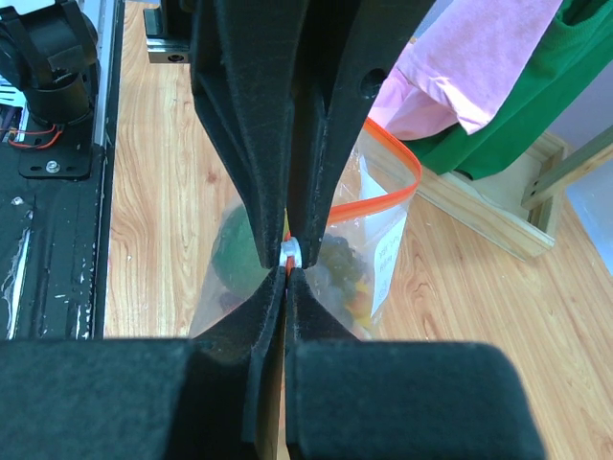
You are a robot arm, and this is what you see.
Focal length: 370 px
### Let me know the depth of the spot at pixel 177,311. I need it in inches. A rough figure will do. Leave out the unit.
15

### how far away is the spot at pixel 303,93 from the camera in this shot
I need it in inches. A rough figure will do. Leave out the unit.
4

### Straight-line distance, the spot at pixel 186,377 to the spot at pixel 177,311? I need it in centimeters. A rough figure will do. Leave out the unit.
38

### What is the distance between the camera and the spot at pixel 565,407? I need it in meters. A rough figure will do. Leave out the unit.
0.44

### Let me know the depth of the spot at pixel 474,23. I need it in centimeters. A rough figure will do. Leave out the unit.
30

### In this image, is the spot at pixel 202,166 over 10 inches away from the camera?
yes

